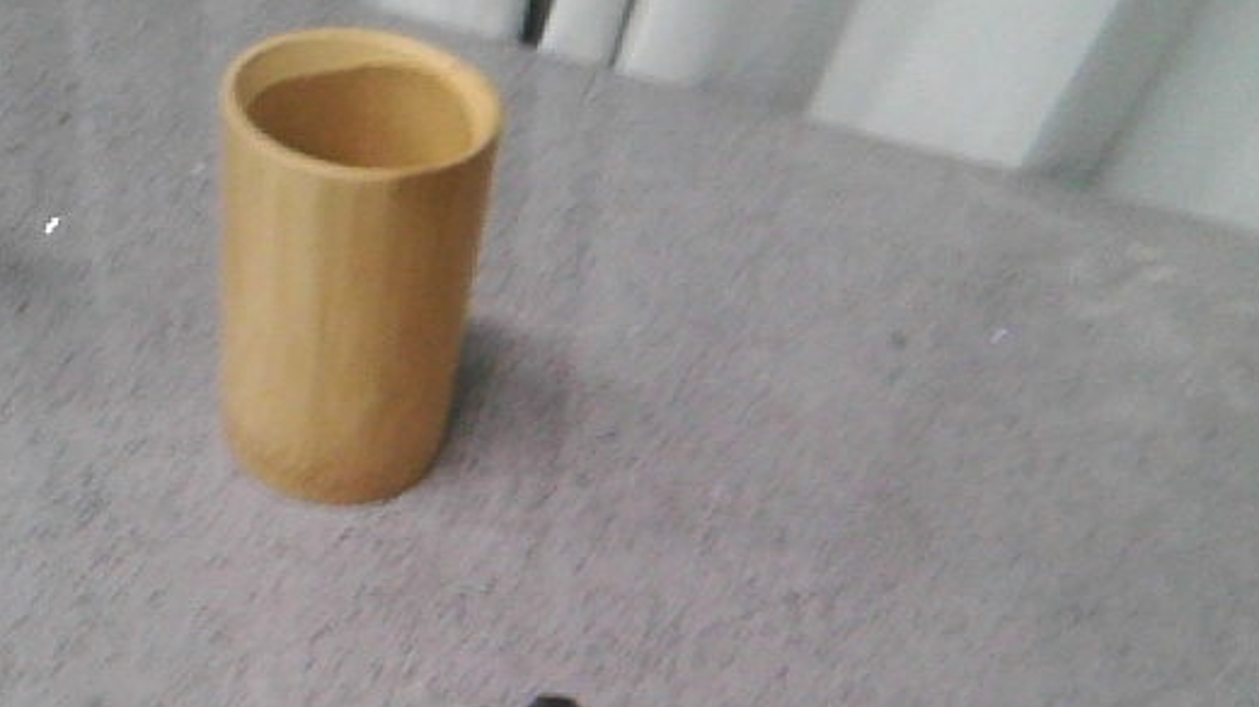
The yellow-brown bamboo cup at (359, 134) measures 75 mm across.
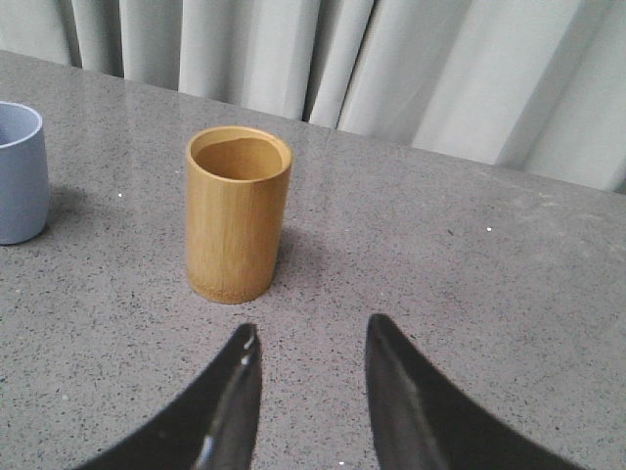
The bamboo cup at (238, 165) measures 74 mm across.
